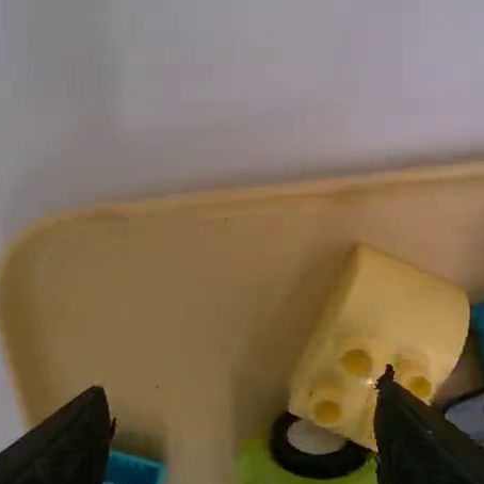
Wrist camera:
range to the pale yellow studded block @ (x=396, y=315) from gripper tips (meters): 0.049
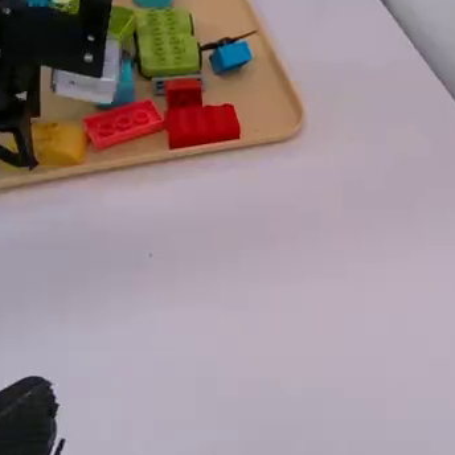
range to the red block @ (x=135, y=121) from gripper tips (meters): 0.411
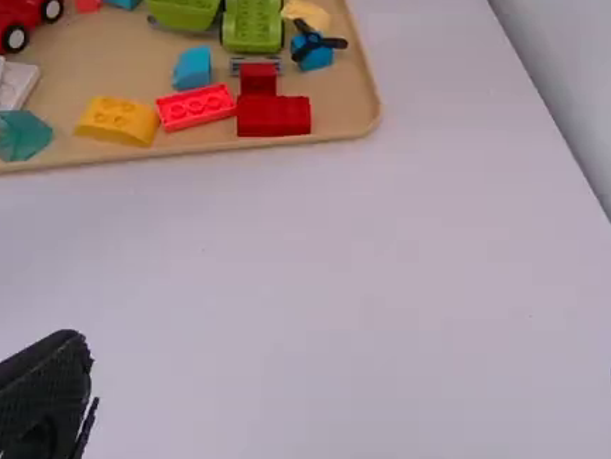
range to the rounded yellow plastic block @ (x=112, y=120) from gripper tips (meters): 0.411
